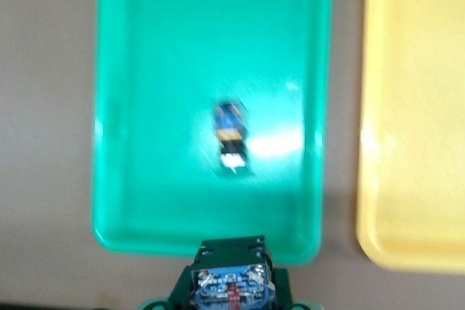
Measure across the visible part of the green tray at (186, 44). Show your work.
True size ≈ 24.8 cm
Opposite edges: (95, 113), (323, 121)
Size in pixels = √((323 - 95)² + (121 - 113)²) = 228 px
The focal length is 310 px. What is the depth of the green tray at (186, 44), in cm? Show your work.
Distance = focal length × true size / size in pixels = 310 × 24.8 / 228 = 33.7 cm
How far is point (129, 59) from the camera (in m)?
0.362
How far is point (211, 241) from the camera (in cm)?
16.6
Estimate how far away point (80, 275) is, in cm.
37.5
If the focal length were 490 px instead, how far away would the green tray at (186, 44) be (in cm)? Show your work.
Distance = focal length × true size / size in pixels = 490 × 24.8 / 228 = 53.3 cm
